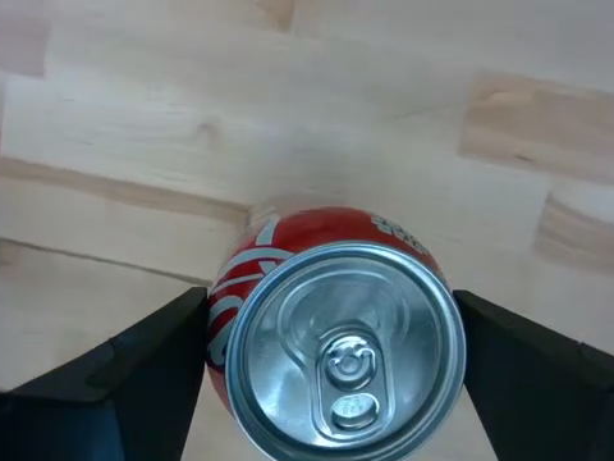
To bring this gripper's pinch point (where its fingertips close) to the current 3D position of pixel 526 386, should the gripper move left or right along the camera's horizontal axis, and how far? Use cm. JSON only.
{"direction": "right", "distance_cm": 3.4}

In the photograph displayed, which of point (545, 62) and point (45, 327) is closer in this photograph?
point (545, 62)

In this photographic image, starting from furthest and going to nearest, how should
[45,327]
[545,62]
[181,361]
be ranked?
[45,327] → [545,62] → [181,361]

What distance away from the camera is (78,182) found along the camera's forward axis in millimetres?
221

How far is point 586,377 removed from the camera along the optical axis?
0.209 ft

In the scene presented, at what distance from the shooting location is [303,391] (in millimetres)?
90

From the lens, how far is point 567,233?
21.3 centimetres

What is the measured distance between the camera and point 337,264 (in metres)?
0.09

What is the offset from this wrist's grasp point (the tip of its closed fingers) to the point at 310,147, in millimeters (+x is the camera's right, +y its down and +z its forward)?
(-5, -62, 103)

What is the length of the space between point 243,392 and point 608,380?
65 mm

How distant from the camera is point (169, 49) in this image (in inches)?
8.25

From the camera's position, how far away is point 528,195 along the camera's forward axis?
211mm

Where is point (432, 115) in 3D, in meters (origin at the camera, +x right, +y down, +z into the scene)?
(0.062, -0.057, 0.208)

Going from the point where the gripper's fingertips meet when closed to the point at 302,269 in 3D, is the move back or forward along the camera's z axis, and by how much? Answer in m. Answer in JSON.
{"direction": "back", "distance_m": 0.021}

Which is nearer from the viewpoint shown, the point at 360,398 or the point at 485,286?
the point at 360,398

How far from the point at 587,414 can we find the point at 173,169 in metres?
0.20

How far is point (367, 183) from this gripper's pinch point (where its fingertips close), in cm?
11.5

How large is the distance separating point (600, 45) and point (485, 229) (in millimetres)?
101

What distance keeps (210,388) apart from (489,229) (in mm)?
174

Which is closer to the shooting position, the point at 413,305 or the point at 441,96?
the point at 413,305

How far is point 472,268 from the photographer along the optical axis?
8.54 inches

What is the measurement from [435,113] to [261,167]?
91 mm

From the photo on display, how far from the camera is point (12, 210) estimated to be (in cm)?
22.5

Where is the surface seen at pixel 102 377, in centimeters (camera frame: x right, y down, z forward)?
(-3.0, 2.2, 5.9)

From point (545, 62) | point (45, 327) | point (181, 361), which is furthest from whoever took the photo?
point (45, 327)

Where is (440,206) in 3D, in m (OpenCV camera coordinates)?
(0.068, -0.012, 0.213)
